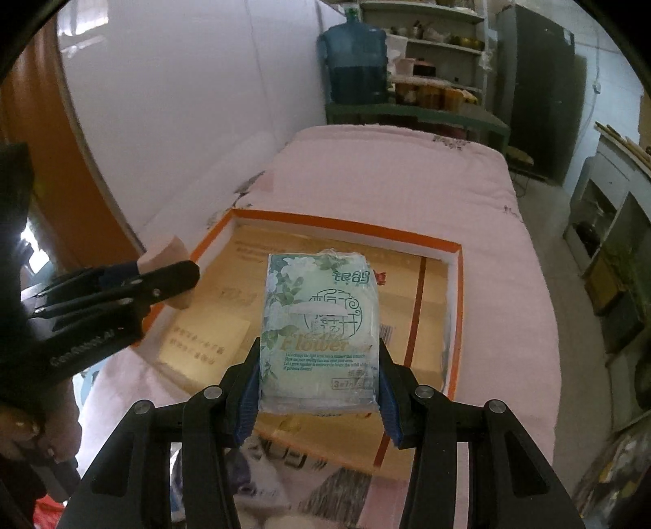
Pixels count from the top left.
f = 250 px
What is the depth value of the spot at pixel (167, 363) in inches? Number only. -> 9
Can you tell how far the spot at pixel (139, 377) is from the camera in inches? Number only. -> 8
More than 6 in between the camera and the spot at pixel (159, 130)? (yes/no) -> Yes
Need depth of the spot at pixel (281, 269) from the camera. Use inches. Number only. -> 5
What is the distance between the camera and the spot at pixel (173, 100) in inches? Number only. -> 10
